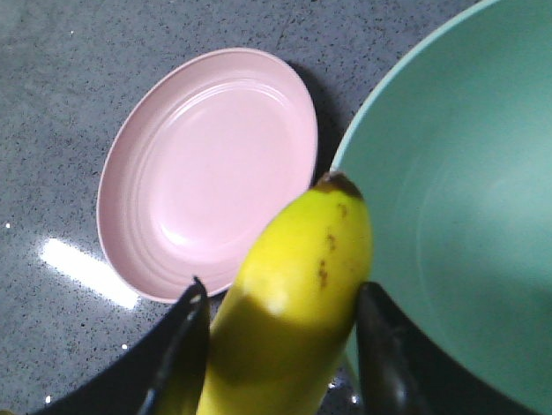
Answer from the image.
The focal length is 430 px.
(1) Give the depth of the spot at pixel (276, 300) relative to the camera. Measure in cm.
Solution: About 10.4 centimetres
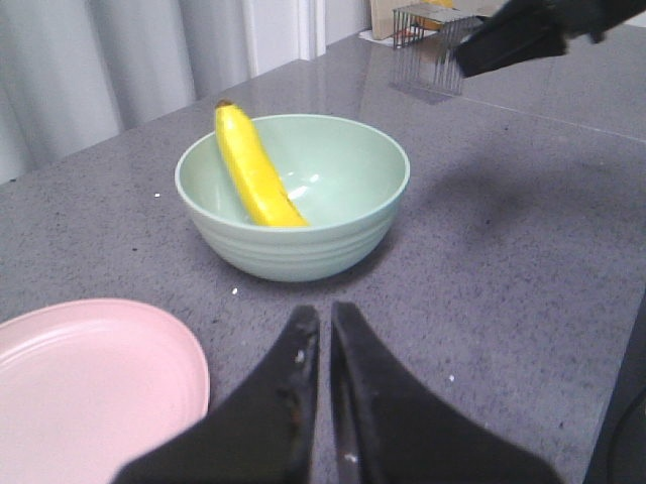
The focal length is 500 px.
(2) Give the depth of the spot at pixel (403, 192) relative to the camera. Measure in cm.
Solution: About 38.9 centimetres
